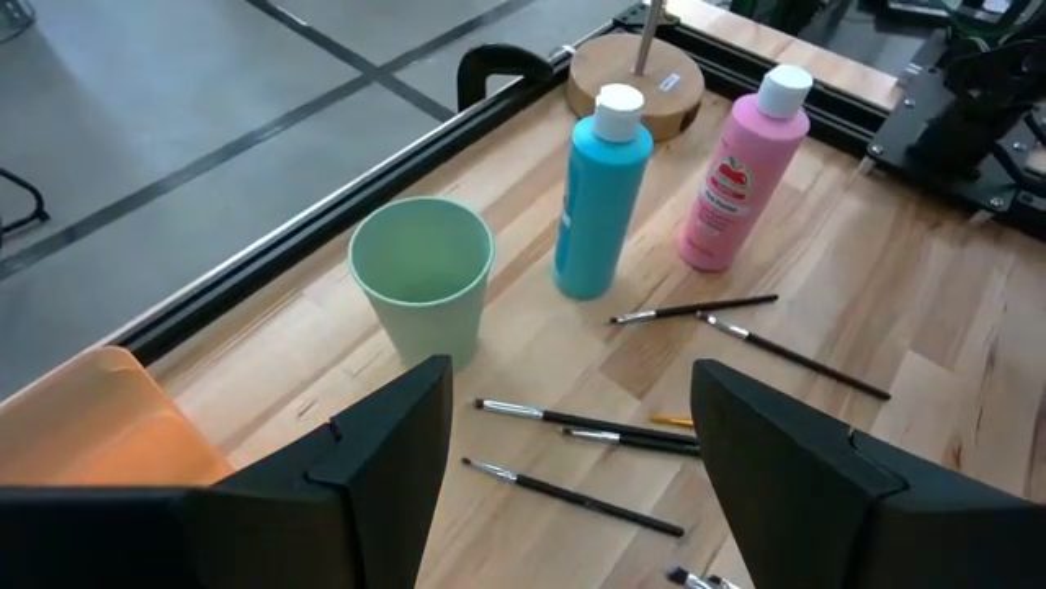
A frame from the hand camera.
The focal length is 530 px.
Set the gripper width for the green cup at pixel (422, 242): how wide is it?
a. 46mm
b. 206mm
c. 125mm
d. 76mm
-> d. 76mm
Set the gripper width for the tall pink bottle at pixel (768, 123): how wide is it?
a. 24mm
b. 48mm
-> b. 48mm
Set the gripper width for the white cap at pixel (786, 84): how wide is it? No need to be exact.
-> 28mm
